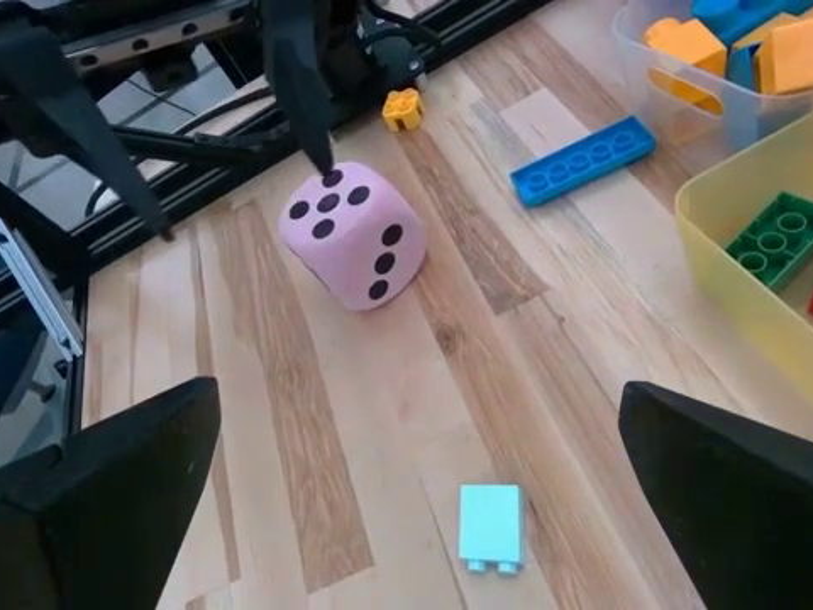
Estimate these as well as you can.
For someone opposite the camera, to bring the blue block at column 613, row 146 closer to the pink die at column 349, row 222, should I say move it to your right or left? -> right
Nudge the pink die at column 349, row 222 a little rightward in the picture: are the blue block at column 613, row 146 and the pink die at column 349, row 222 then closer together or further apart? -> closer together
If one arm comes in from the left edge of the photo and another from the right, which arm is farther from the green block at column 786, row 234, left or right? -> left
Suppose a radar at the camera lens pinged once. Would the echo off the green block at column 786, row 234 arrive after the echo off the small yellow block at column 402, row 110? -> no
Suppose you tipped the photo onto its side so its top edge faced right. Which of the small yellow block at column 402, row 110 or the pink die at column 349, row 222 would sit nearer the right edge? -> the small yellow block
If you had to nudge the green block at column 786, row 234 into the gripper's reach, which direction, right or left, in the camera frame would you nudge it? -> left
